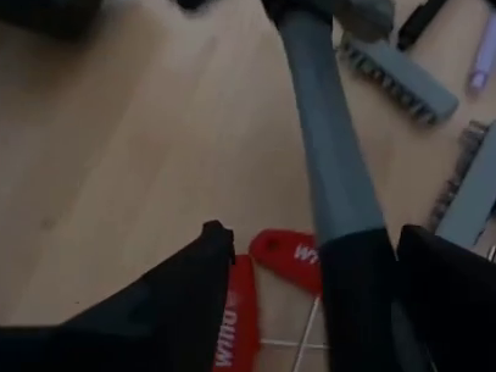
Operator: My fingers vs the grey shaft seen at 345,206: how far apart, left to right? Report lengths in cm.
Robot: right by 0.7
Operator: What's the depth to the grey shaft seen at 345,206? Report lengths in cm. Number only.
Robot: 10.2
